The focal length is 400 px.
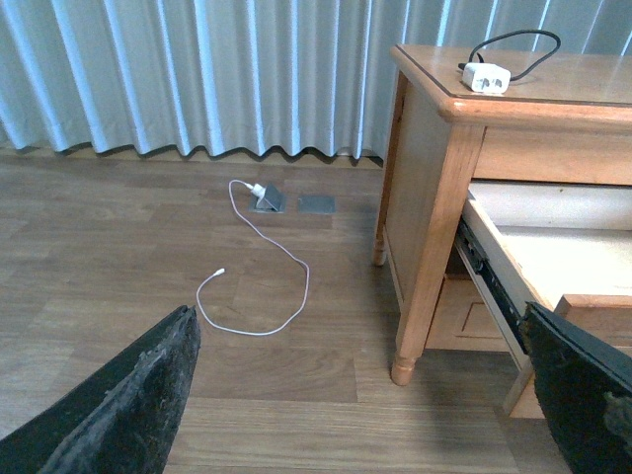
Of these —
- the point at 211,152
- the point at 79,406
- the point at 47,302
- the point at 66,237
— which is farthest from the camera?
the point at 211,152

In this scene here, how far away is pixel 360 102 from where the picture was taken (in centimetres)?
146.8

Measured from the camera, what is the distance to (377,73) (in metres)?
1.429

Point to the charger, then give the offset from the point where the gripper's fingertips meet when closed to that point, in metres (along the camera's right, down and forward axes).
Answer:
(486, 78), offset (0.174, -0.197, 0.316)

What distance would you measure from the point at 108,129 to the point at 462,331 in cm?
150.0

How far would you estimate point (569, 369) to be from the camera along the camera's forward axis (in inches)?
3.18

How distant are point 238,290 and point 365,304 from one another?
0.990 feet

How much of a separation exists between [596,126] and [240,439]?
2.119 ft

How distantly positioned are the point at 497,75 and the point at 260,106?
46.31 inches

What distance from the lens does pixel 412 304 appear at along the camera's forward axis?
0.591m

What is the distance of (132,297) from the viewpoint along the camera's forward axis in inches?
35.81

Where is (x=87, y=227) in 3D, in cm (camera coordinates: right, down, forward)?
(-67.5, -4.4, 115.7)

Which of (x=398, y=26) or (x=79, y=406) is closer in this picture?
(x=79, y=406)

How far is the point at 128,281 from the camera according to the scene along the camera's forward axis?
956 millimetres

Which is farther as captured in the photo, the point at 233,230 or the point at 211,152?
the point at 211,152

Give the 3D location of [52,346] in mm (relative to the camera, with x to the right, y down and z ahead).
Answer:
(-528, 208, 784)

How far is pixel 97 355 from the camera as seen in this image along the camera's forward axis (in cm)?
76.8

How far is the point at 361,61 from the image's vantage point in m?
1.389
